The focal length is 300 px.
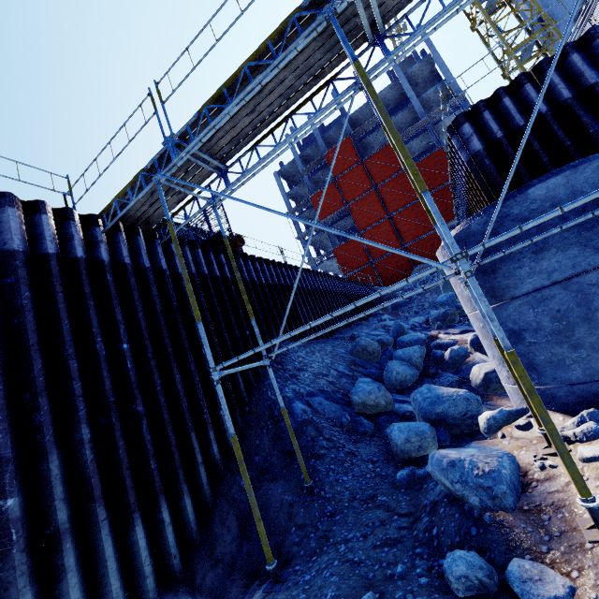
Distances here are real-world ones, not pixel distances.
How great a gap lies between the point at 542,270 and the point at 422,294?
19.4 m

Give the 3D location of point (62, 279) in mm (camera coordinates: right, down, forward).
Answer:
(-4620, -392, 5832)

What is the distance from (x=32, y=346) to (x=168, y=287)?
128 inches

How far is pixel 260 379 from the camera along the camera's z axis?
30.2 feet

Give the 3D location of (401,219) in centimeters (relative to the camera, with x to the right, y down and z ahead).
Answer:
(1167, -911, 3409)

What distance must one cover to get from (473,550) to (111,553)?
203 inches

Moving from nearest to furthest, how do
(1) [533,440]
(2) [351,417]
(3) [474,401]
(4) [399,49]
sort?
1. (1) [533,440]
2. (4) [399,49]
3. (3) [474,401]
4. (2) [351,417]

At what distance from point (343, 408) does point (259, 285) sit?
5705 mm

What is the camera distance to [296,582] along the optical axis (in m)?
4.16

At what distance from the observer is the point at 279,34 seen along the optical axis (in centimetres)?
478

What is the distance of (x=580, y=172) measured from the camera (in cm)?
450

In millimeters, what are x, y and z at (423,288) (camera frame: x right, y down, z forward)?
(2007, -174, 4848)

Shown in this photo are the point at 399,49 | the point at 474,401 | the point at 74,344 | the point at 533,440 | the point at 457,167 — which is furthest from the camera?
the point at 457,167

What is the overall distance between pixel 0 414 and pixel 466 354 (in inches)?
458

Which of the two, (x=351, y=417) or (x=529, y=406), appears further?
(x=351, y=417)

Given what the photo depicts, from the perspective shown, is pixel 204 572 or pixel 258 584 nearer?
pixel 258 584

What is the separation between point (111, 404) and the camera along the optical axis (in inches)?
219

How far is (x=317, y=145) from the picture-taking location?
140 ft

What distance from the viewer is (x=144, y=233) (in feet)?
26.7

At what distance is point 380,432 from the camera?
23.7ft

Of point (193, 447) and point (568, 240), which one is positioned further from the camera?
point (193, 447)

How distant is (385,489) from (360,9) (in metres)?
8.04

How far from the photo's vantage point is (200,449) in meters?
6.81
